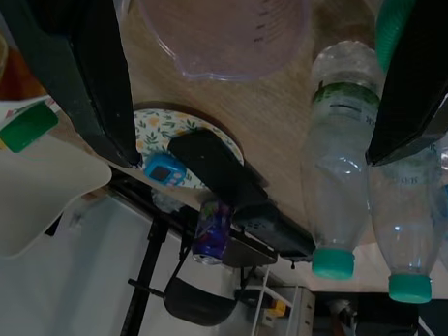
Which way should I slide the picture under the crop box to centre the green cap seen at (333, 264), left or right? Format: JSON
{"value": "left"}

If a horizontal line sweeps up the photo from its bottom edge, which would it touch first, the bottle seen at (346, 74) or the green cap seen at (333, 264)? Format: JSON
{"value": "the green cap"}

After a vertical flip of this frame, where would the green cap seen at (333, 264) appear: left or right? Format: JSON
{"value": "right"}

Sorting the bottle seen at (346, 74) and the green cap seen at (333, 264) by pixel row counted from the top, largest first, which ends up first in the list: the green cap seen at (333, 264) or the bottle seen at (346, 74)? Format: JSON
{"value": "the green cap"}

